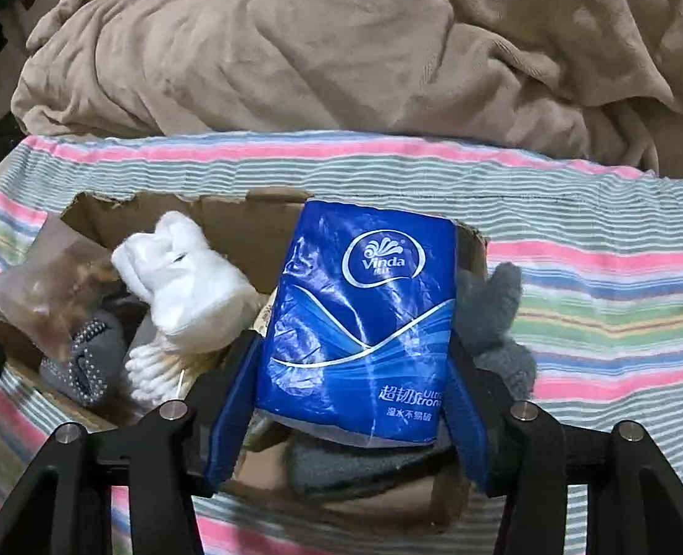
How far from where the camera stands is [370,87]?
0.25 metres

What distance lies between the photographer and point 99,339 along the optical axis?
16.4 cm

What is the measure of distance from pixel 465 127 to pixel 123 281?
0.25 m

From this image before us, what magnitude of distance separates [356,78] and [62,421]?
31.0cm

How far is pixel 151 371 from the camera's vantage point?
6.41 inches

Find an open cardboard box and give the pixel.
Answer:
(255, 497)

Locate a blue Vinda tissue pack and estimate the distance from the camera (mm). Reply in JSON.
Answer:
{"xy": [364, 328], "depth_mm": 107}

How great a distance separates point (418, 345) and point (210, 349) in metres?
0.09

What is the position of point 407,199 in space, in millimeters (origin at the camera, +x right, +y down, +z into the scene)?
(43, -51, 241)

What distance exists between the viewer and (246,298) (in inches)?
5.85

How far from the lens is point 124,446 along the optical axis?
0.07 metres

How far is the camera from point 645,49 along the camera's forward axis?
0.17m

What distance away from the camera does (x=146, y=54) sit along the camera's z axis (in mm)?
339

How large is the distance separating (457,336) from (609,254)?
16.4cm

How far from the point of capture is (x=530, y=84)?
228 millimetres

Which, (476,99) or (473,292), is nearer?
(473,292)

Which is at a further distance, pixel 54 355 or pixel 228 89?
pixel 228 89

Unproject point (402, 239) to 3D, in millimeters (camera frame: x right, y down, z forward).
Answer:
(19, -12, 119)

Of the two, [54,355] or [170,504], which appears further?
[54,355]
